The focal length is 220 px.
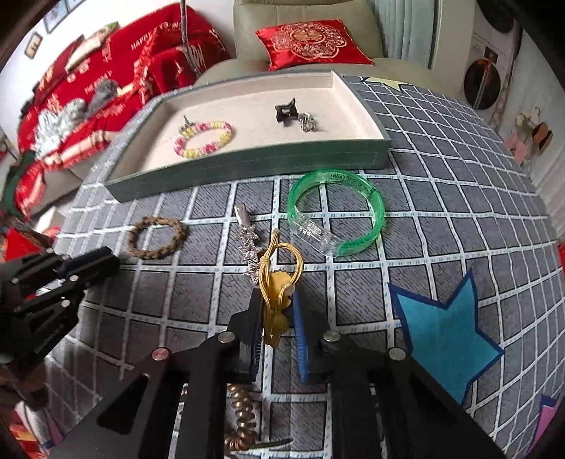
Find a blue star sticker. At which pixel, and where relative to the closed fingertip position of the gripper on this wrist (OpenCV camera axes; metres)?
[441, 328], offset (0.115, 0.025, -0.019)

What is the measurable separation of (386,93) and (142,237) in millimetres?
416

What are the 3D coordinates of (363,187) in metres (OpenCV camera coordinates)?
(0.071, -0.044, 0.165)

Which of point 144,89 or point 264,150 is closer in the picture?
point 264,150

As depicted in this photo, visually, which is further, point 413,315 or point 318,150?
point 318,150

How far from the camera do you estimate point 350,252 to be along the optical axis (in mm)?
143

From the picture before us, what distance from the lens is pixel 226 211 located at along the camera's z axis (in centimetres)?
17.7

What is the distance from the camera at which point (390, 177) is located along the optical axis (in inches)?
6.99

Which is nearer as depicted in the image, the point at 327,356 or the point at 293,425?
the point at 327,356

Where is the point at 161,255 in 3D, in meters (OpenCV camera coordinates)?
(-0.096, 0.012, 0.163)

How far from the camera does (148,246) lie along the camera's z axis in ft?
0.556

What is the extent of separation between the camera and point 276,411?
0.102 metres

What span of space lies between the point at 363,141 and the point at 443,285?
0.131 metres

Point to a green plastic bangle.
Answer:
[335, 212]

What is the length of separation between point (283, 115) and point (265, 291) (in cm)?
20.2

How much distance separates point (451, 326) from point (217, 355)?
0.507 feet

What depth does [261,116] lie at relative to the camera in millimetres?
242

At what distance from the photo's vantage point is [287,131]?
0.719ft

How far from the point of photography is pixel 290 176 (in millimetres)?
189

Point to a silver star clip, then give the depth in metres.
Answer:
(249,240), 0.157 metres

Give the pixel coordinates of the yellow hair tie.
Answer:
[279, 275]
